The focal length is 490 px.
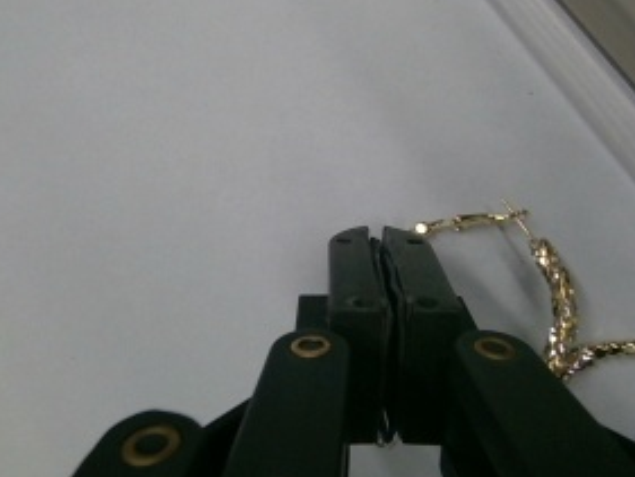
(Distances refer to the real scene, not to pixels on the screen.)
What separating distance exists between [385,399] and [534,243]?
54mm

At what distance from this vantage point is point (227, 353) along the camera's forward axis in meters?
0.114

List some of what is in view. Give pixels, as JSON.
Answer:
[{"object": "gold hoops", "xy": [572, 324]}]

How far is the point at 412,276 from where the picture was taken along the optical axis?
0.261 feet

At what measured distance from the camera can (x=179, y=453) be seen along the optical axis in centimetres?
5.3

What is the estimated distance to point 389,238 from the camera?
98mm

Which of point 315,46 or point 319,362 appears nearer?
point 319,362

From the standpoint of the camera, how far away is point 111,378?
0.117 m

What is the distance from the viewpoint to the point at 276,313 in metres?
0.114

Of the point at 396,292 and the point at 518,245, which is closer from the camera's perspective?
the point at 396,292

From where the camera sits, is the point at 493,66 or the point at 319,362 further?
the point at 493,66

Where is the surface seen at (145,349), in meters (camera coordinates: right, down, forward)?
(-0.041, 0.026, 0.117)

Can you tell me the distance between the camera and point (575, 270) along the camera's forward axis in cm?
10.5

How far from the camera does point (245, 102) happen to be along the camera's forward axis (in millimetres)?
127

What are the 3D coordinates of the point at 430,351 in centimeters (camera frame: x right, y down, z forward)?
(1.6, 1.6, 7.1)

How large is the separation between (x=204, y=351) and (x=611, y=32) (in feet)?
0.402

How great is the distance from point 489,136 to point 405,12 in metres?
0.040

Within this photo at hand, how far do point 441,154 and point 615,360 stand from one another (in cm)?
5.7
